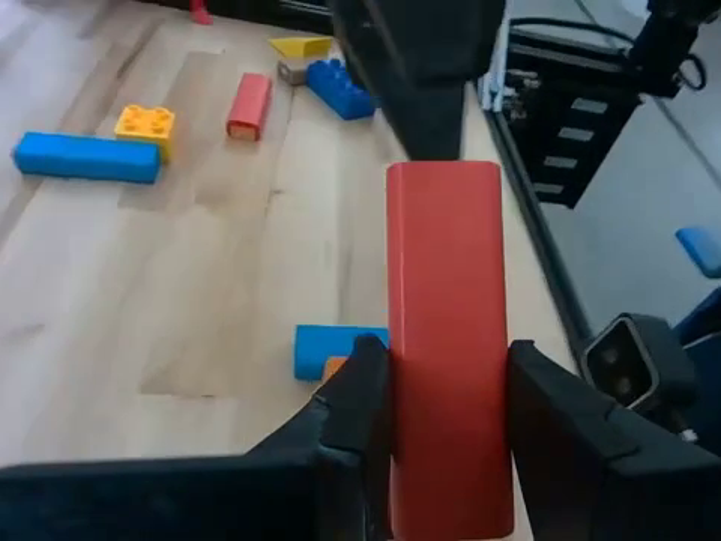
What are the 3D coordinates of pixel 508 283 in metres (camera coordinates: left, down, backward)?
(-0.098, 0.008, -0.314)

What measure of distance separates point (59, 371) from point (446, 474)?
208mm

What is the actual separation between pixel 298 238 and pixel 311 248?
1.2cm

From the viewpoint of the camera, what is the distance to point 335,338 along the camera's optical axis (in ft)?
0.81

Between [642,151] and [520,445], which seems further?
[642,151]

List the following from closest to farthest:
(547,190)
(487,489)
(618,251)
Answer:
(487,489)
(547,190)
(618,251)

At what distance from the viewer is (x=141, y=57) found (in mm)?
429

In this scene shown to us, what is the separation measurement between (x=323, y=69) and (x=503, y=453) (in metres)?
0.40

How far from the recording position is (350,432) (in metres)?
0.07

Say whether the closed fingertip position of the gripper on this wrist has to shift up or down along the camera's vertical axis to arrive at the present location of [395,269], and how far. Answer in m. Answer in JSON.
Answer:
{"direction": "up", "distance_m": 0.020}

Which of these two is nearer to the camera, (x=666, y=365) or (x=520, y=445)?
(x=520, y=445)

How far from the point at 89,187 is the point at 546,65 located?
1.579 feet

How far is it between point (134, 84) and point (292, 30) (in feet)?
0.61

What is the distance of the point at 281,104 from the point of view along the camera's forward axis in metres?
0.42

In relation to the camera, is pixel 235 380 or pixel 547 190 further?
pixel 547 190

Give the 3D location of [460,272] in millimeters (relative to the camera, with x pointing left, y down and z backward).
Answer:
(-20, 0, -96)

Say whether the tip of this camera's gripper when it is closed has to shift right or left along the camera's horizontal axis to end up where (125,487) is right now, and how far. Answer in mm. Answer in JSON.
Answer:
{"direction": "left", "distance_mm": 39}

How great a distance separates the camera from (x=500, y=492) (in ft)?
0.29

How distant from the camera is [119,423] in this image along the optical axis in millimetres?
221

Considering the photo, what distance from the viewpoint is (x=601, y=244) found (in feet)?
5.24

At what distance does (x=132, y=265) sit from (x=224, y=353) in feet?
0.26

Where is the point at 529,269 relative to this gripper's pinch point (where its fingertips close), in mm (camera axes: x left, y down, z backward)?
(-95, -21, -218)

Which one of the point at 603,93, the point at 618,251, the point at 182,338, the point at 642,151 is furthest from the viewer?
the point at 642,151

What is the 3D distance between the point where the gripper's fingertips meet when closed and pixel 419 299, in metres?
0.02

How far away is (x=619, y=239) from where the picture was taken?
5.361ft

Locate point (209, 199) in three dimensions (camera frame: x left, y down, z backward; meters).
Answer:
(0.096, -0.046, -0.325)

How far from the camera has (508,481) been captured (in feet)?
0.30
